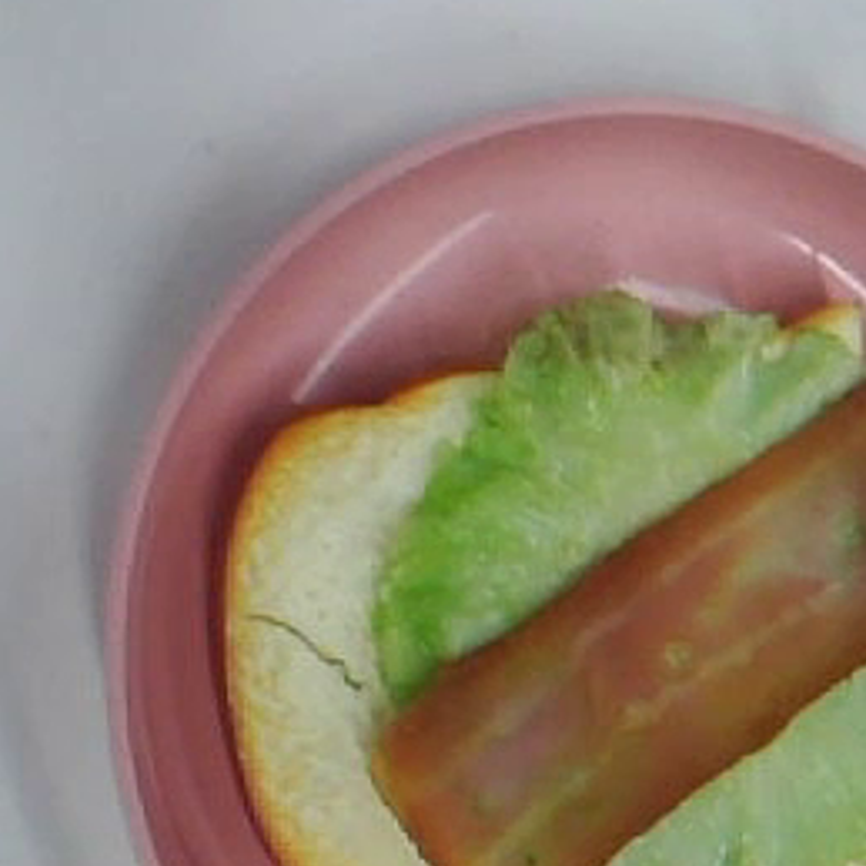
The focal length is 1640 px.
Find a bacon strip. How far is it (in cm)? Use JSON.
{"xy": [570, 730], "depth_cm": 29.4}
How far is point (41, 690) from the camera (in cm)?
31.0
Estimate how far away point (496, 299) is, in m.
0.322
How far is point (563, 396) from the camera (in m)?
0.302
